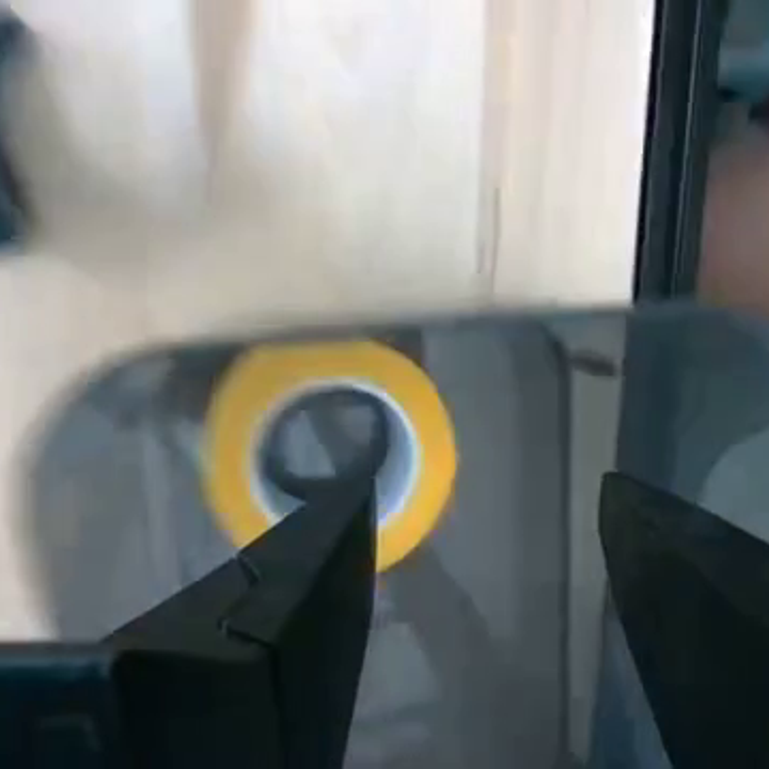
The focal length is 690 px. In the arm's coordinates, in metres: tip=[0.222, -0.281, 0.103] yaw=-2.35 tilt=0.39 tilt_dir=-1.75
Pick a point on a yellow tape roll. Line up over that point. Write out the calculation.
Yellow tape roll: pixel (280, 372)
Spot straight below the gripper: (354, 413)
Gap right in the picture ≈ -0.022 m
Gap up in the picture ≈ 0.014 m
Picture right, in the arm's axes = (cos(yaw), sin(yaw)) = (cos(-2.35), sin(-2.35)) = (-0.703, -0.711)
Picture up, in the arm's axes = (-sin(yaw), cos(yaw)) = (0.711, -0.703)
Move = gap right · picture right + gap up · picture up = -0.022 · (-0.703, -0.711) + 0.014 · (0.711, -0.703) = (0.025, 0.006) m
Target = tip + move = (0.222, -0.281) + (0.025, 0.006) = (0.247, -0.275) m
Length of the move = √(0.025² + 0.006²) = 0.026 m
Lined up already (within 0.02 m)? 0.026 ≥ 0.02, so no
